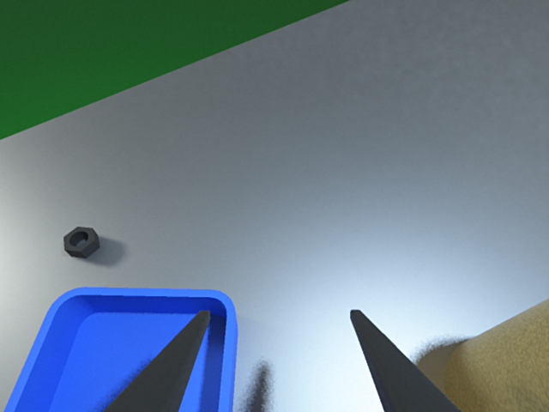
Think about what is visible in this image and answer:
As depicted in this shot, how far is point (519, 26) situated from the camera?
0.497 m

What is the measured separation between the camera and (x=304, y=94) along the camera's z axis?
35.9 cm

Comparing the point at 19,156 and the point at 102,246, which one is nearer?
the point at 102,246

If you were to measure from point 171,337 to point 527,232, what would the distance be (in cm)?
28.0

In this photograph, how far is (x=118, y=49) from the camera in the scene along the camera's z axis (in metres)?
2.087

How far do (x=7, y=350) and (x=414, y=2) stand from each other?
67.7 cm

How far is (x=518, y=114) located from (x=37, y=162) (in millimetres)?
487

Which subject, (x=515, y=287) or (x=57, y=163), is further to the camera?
(x=57, y=163)

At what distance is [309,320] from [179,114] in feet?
0.783

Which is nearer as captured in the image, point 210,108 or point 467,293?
point 467,293

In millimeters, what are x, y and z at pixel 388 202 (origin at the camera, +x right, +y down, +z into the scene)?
(96, -3, 269)

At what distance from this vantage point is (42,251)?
227 millimetres

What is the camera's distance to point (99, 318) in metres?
0.198

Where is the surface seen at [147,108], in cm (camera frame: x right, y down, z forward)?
(-13.2, -10.1, 33.1)

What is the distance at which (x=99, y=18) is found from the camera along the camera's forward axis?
2.340m

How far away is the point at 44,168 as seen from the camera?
27.4 centimetres

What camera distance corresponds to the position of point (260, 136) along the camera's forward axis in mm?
312
